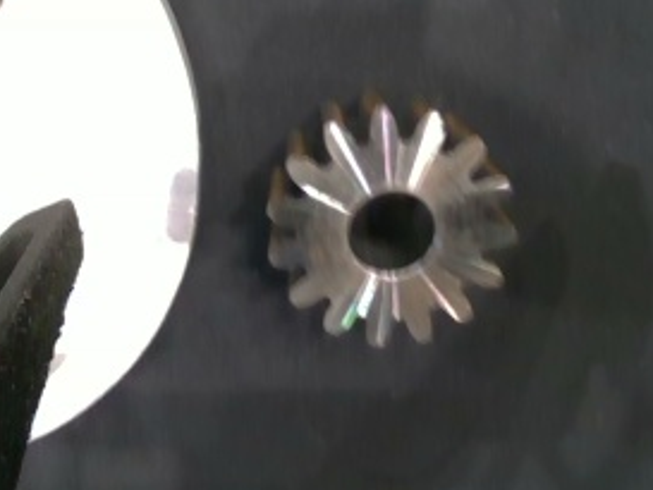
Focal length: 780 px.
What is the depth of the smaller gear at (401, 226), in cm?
13.4
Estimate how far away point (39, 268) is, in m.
0.105
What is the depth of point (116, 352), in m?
0.160
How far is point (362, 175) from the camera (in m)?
0.128
